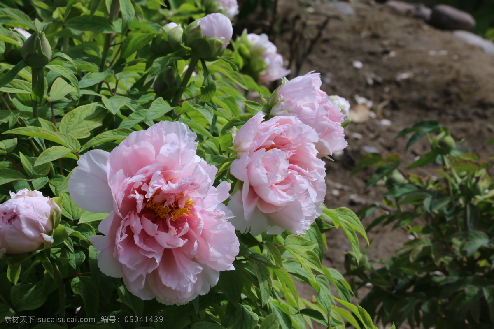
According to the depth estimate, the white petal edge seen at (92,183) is 0.626 metres from the camera.
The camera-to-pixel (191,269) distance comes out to 0.628 metres.
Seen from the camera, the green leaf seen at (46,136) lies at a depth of 0.706 metres.
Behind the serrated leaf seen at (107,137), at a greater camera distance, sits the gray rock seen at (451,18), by 2.783 metres.
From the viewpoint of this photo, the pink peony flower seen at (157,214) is 0.641 metres away.
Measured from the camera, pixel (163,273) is 0.629 metres away.
